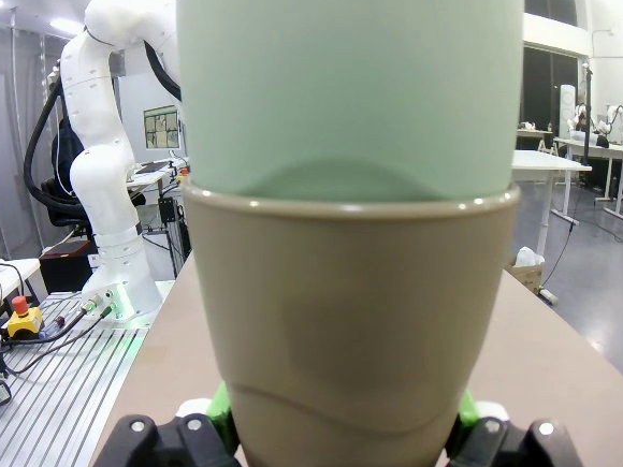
> Can you tell how far the surface at [584, 53] is from the camera? (Unit: metres)
Roughly 4.85 metres
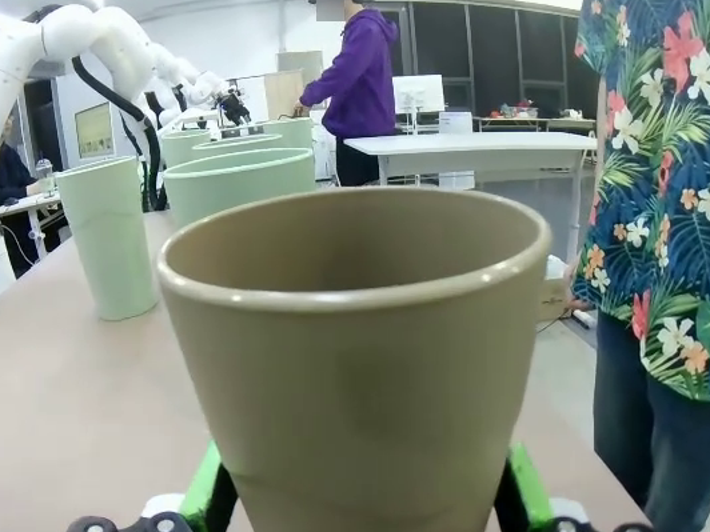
> Can you tell how far the surface at [27, 315] is from the camera? (Unit: metres)
Roughly 0.49 metres
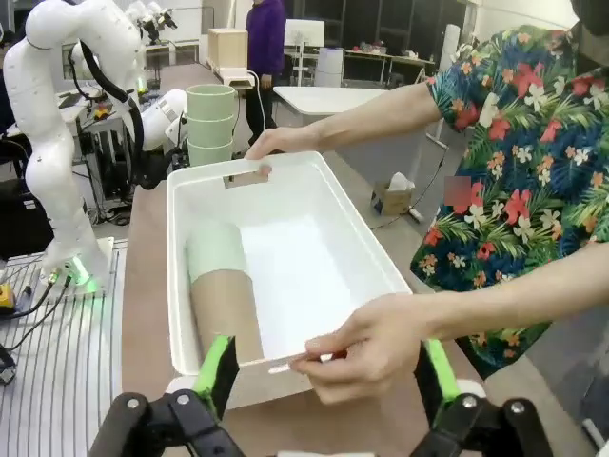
> Can you tell how far the surface at [83, 346] is from the camera? (Unit: metres)
Roughly 0.66 metres
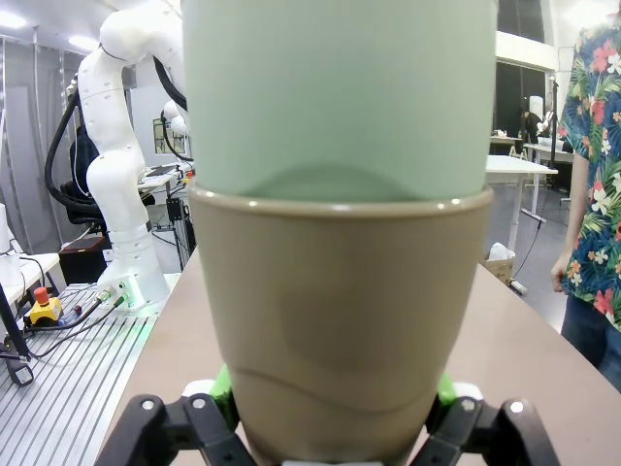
> Can you tell how far the surface at [72, 442] is from the camera? (Unit: metres)
Roughly 0.41 metres
